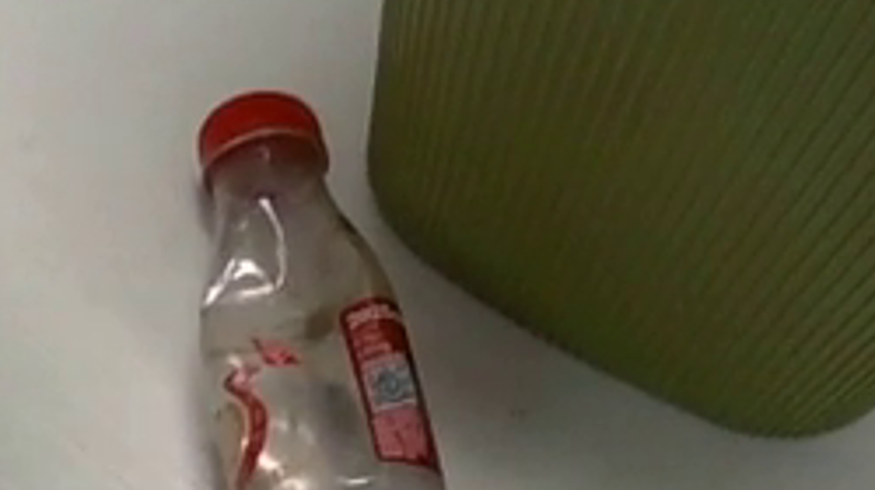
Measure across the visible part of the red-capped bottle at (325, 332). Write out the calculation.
Real size ≈ 5.7 cm
Endpoints: (204, 357), (399, 318)
Size in pixels = √((399 - 204)² + (357 - 318)²) = 199 px
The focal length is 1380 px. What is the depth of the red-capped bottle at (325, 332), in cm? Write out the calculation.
Depth = focal length × real size / size in pixels = 1380 × 5.7 / 199 = 39.5 cm
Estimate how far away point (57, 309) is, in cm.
42.8
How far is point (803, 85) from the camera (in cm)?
31.1
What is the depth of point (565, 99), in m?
0.351
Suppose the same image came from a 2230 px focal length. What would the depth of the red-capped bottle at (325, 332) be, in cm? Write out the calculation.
Depth = focal length × real size / size in pixels = 2230 × 5.7 / 199 = 63.9 cm
